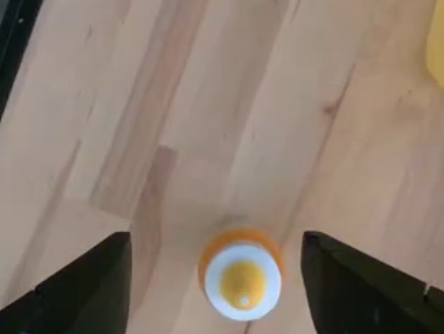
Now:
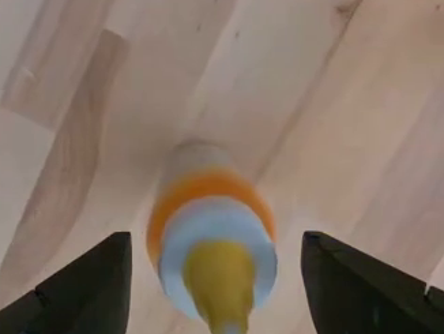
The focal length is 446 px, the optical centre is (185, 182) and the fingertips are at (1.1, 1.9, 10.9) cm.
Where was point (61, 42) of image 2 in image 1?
[130, 157]
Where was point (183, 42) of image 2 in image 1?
[215, 147]
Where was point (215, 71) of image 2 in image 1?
[240, 165]
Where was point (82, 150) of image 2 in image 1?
[149, 233]
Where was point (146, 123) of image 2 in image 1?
[194, 208]
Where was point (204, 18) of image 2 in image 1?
[228, 128]
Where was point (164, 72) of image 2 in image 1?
[203, 170]
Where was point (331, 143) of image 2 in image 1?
[337, 209]
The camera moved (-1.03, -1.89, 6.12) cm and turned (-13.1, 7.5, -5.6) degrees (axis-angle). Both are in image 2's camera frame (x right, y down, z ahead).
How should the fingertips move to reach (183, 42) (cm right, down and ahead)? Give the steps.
Match in image 1: (215, 147)
Lens distortion: small
With the camera's turn undone = (215, 147) rotated by (13.1, -7.5, 5.6) degrees = (165, 41)
Shift in x = 165 - 183 = -18 px
Pixels from centre = 165 - 185 = -20 px
Depth = (focal length × move right - pixels from centre × move ahead) / shift = (446 × (-1.03) - (-20) × 6.12) / (-18) = (-459.38 - (-122.4)) / (-18) = -336.98 / (-18) = 18.7 cm
Right of the camera = (x - centre x) × depth / focal length = (183 - 185) × 18.7 / 446 = -0.1 cm
Down from the camera = (y - centre y) × depth / focal length = (42 - 182) × 18.7 / 446 = -5.9 cm
Offset = (right, down, depth) - fingertips = (-0.1, -5.9, 18.7) - (1.1, 1.9, 10.9) = (-1.2, -7.8, 7.8) cm
Would the fingertips close on that exact spot? no
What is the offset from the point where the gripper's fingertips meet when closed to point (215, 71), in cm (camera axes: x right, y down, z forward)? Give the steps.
Match in image 1: (240, 165)
Lens distortion: small
With the camera's turn undone = (240, 165) rotated by (13.1, -7.5, 5.6) degrees = (189, 64)
Shift in x = 189 - 215 = -26 px
Pixels from centre = 189 - 185 = 4 px
Depth = (focal length × move right - pixels from centre × move ahead) / shift = (446 × (-1.03) - 4 × 6.12) / (-26) = (-459.38 - 24.48) / (-26) = -483.86 / (-26) = 18.6 cm
Right of the camera = (x - centre x) × depth / focal length = (215 - 185) × 18.6 / 446 = 1.3 cm
Down from the camera = (y - centre y) × depth / focal length = (71 - 182) × 18.6 / 446 = -4.6 cm
Offset = (right, down, depth) - fingertips = (1.3, -4.6, 18.6) - (1.1, 1.9, 10.9) = (0.2, -6.5, 7.7) cm
Would the fingertips close on that exact spot? no
